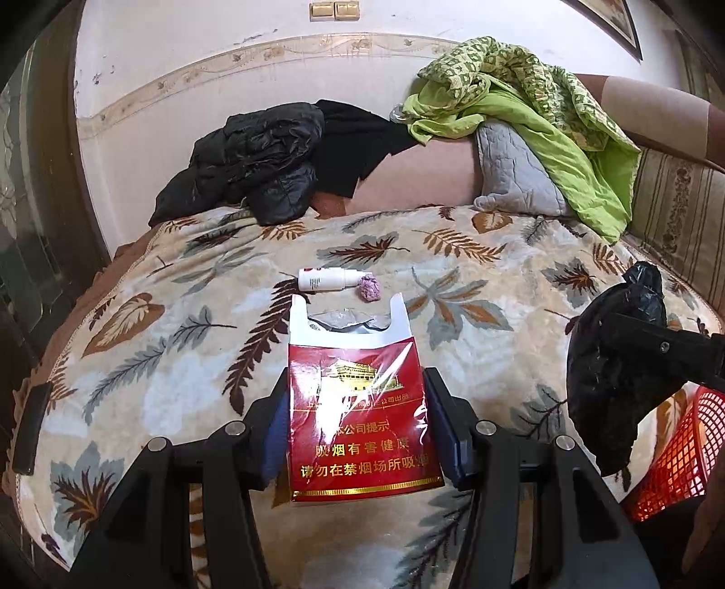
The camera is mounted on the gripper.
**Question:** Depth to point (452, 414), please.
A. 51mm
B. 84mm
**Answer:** B

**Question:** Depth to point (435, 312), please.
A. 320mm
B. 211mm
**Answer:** A

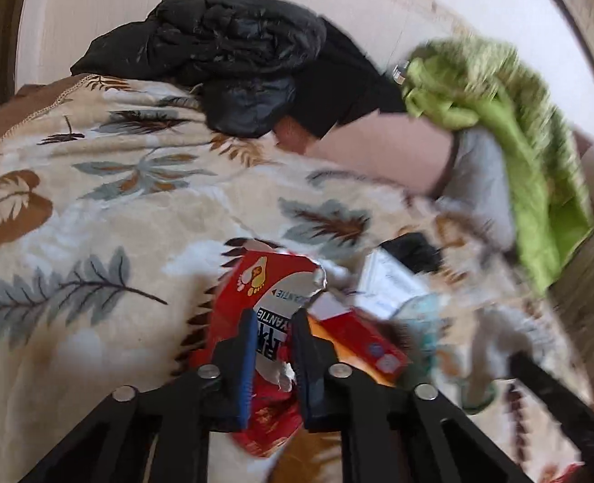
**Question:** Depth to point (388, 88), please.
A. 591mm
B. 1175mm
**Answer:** A

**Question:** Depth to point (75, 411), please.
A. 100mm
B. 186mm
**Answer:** A

